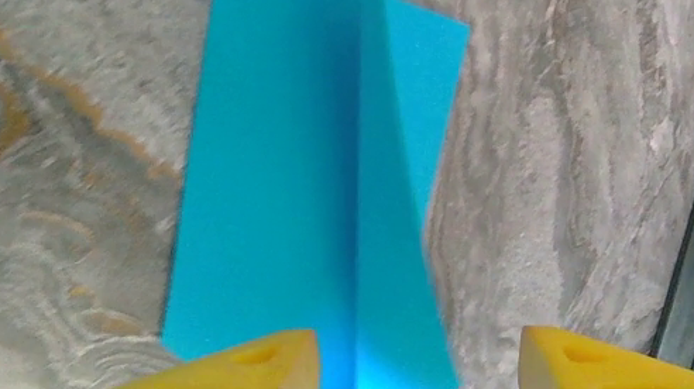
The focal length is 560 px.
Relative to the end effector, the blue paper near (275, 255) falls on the left.
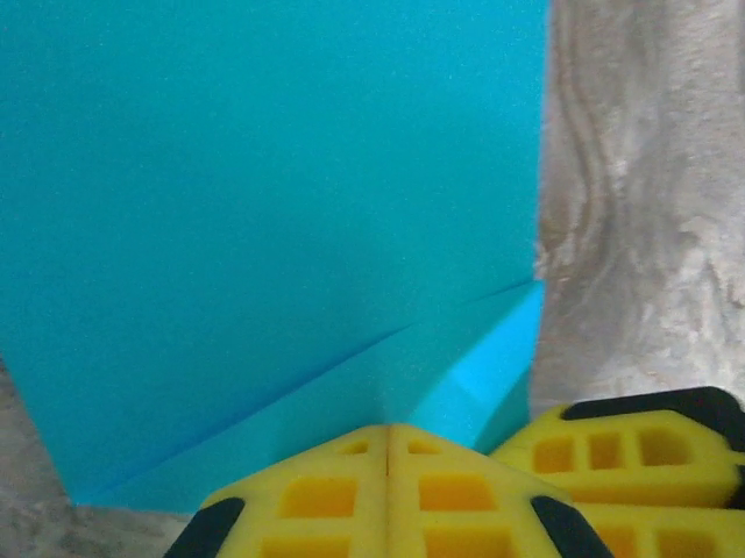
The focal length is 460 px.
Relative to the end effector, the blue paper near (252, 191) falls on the left.
